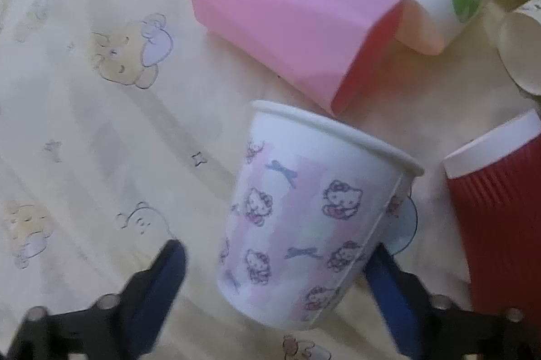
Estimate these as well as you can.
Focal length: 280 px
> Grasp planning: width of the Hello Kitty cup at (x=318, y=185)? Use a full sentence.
The Hello Kitty cup at (x=318, y=185) is roughly 2.1 in across.
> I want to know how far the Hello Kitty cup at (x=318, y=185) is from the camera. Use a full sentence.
The distance from the camera to the Hello Kitty cup at (x=318, y=185) is 3.1 in.
